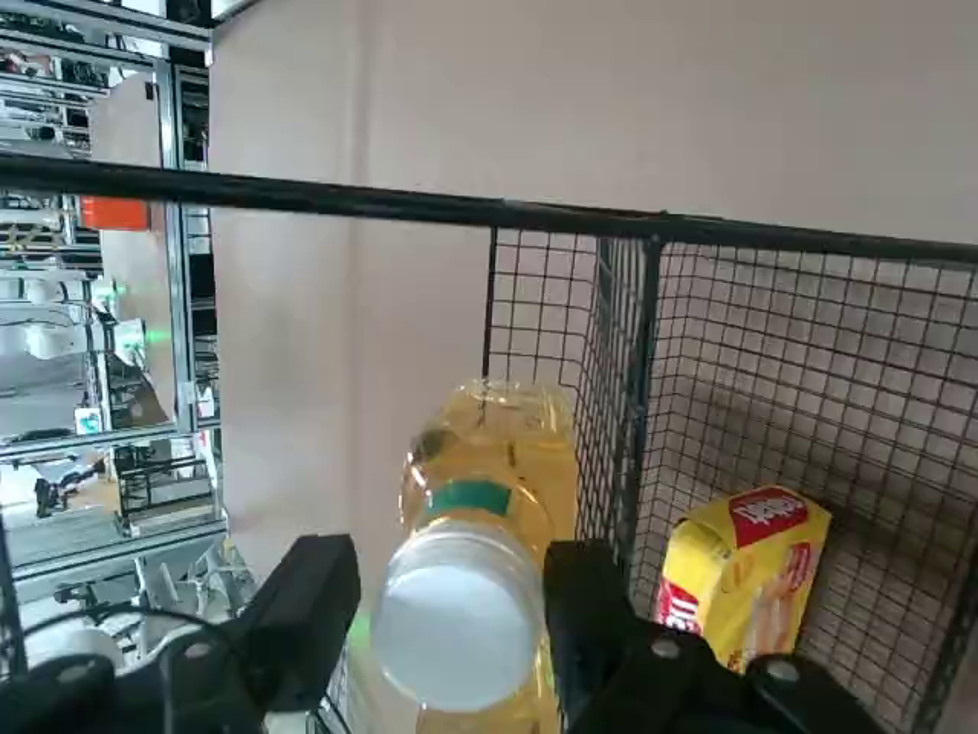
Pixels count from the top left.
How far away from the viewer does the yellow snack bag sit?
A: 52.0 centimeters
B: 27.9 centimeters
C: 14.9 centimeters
B: 27.9 centimeters
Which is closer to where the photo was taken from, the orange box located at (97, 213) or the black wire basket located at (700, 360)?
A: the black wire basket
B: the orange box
A: the black wire basket
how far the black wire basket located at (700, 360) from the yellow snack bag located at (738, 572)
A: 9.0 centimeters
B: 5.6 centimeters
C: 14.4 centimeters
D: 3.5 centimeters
C: 14.4 centimeters
